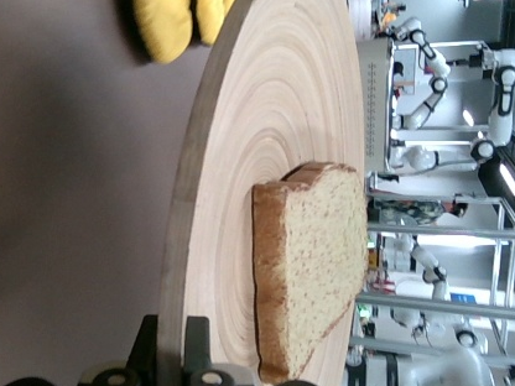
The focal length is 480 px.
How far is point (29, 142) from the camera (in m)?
0.244
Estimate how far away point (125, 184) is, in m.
0.338
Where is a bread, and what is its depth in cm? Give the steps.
Position in the image: (308, 215)
Opposite edges: (307, 163), (313, 349)
Size in the image = √((313 − 307)² + (349 − 163)²) = 186 px
True size ≈ 10.3 cm
Distance from the camera = focal length × true size / size in the image = 480 × 10.3 / 186 = 26.6 cm
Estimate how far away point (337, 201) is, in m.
0.282
